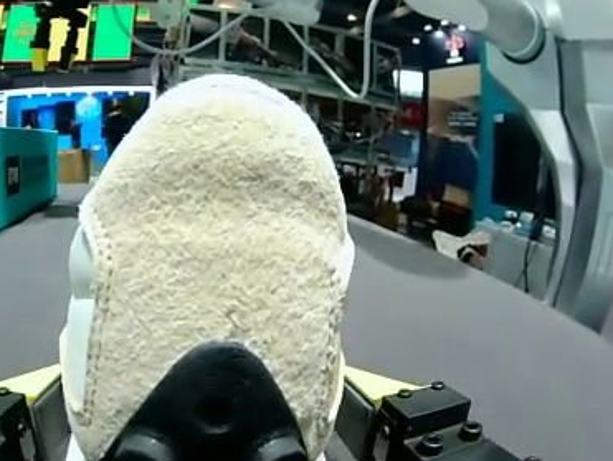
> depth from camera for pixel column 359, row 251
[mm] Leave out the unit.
443
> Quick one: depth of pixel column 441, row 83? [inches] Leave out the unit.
159.6
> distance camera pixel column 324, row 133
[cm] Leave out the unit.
267.1
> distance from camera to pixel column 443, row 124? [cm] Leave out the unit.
409.1
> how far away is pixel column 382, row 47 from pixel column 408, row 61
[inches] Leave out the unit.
90.3
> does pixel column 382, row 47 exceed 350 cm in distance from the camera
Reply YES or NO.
NO
